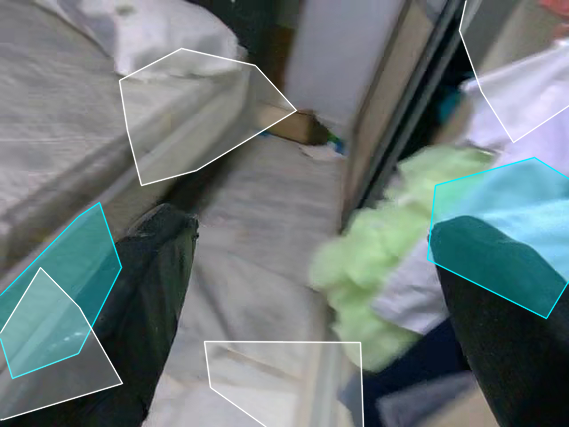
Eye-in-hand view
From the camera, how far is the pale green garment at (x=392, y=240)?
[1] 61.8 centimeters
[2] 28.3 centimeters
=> 1
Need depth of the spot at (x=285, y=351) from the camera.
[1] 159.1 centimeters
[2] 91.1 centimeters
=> 2
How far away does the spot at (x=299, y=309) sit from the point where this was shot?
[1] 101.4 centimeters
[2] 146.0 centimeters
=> 1
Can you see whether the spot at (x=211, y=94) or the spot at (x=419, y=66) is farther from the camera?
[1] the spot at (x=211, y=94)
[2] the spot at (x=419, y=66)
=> 1
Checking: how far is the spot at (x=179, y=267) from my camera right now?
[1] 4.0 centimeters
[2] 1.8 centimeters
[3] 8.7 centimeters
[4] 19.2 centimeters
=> 3
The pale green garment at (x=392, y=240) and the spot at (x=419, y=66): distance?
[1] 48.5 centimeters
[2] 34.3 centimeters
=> 1
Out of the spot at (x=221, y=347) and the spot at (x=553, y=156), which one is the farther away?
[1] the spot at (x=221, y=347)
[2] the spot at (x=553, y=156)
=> 1
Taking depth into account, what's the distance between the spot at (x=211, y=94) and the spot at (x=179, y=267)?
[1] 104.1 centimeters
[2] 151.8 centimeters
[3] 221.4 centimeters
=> 1
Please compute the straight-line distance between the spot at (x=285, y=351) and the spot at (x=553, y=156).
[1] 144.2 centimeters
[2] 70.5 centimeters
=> 2
